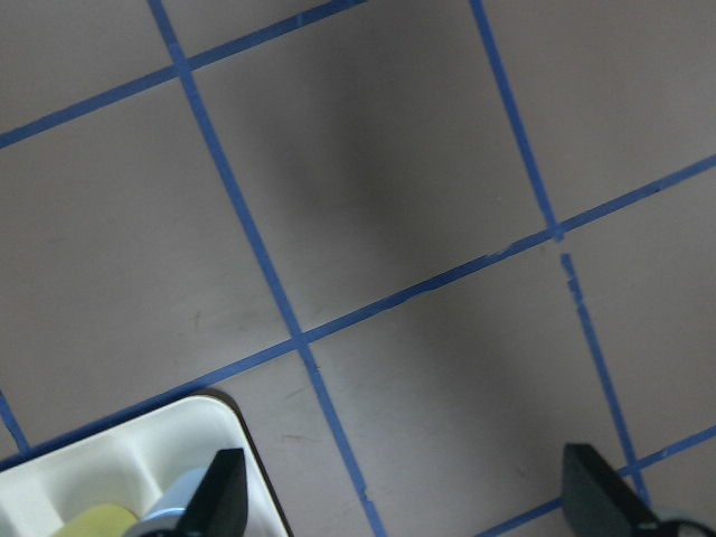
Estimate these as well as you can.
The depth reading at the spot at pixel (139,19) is 40.8 cm.
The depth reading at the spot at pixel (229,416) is 44.6 cm.
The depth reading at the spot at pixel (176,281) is 43.4 cm.
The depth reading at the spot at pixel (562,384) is 47.9 cm.
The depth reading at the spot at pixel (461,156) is 44.6 cm.
